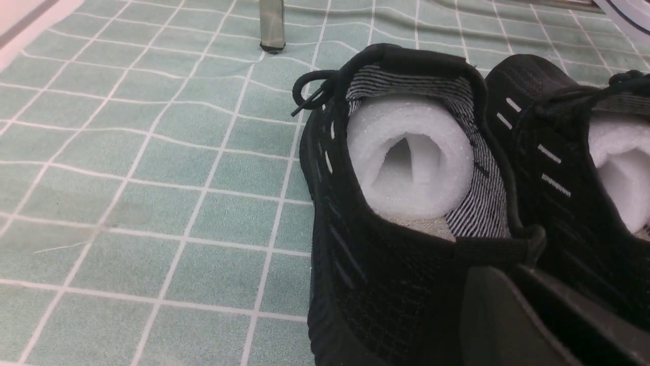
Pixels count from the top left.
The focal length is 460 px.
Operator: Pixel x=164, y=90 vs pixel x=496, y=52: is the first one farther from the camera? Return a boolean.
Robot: false
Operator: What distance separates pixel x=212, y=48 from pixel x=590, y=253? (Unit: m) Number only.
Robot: 0.333
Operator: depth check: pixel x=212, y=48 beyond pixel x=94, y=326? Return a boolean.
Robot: true
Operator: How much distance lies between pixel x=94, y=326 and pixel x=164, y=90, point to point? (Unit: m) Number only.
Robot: 0.197
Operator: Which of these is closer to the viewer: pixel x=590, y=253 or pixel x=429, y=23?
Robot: pixel x=590, y=253
